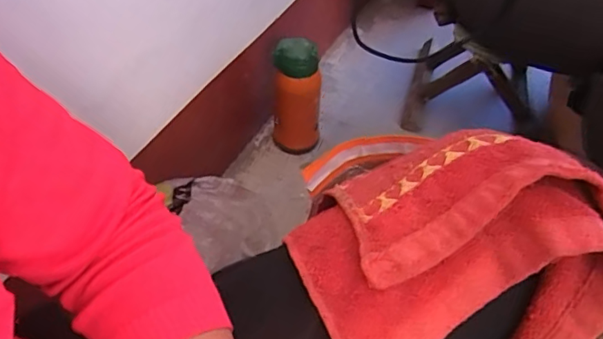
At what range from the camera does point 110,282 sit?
276 millimetres

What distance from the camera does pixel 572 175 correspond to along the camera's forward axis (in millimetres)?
290

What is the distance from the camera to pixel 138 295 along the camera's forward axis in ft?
0.894

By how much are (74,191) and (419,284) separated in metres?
0.194

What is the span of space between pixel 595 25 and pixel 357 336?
1.359 feet

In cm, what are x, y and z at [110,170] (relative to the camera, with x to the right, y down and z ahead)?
(-10.8, 0.0, 29.1)

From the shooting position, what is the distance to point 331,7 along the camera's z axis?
1.157 m

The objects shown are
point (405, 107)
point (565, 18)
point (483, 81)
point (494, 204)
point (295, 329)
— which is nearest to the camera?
point (494, 204)

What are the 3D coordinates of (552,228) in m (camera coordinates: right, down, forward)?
(0.132, 0.031, 0.288)

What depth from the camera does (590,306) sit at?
1.006 feet

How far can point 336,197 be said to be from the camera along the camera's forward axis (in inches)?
14.31

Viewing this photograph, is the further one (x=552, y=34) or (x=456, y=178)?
(x=552, y=34)

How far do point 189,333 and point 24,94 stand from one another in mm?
146

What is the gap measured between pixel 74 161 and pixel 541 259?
0.824 feet

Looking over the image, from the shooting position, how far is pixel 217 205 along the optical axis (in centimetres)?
62.2

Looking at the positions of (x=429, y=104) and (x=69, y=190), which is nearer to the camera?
(x=69, y=190)

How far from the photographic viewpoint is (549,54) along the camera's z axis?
0.637 meters

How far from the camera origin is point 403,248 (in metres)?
0.305

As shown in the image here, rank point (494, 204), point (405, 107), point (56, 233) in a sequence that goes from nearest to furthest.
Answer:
1. point (56, 233)
2. point (494, 204)
3. point (405, 107)

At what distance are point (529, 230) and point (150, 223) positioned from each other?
0.687 feet

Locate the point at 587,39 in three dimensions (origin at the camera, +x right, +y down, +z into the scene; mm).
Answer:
(290, -133, 554)

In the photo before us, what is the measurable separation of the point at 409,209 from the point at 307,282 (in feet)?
0.248

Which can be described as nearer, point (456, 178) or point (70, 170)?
point (70, 170)
